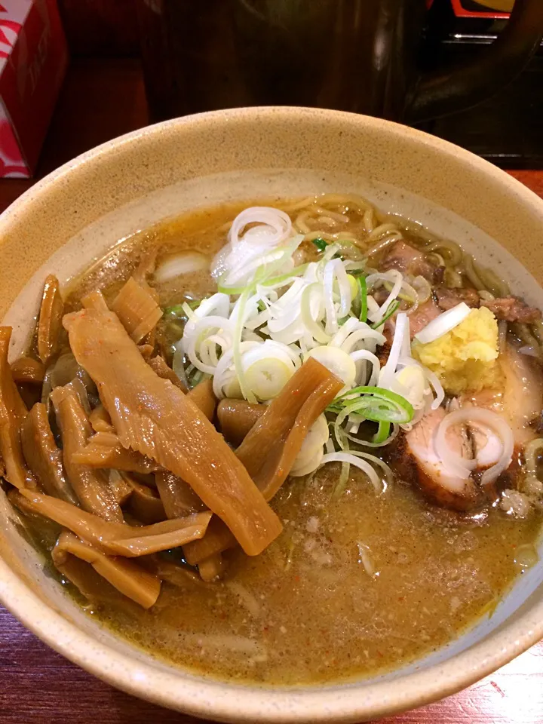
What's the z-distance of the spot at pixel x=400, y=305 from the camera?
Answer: 34.5 centimetres
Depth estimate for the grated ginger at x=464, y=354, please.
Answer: 32.0 centimetres
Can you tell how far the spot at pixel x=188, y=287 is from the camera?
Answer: 36.9 centimetres
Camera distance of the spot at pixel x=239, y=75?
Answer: 37.6 centimetres
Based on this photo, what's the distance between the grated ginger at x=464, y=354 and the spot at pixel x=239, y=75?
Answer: 15.9 centimetres
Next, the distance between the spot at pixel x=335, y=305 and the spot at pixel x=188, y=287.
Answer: 6.9 centimetres
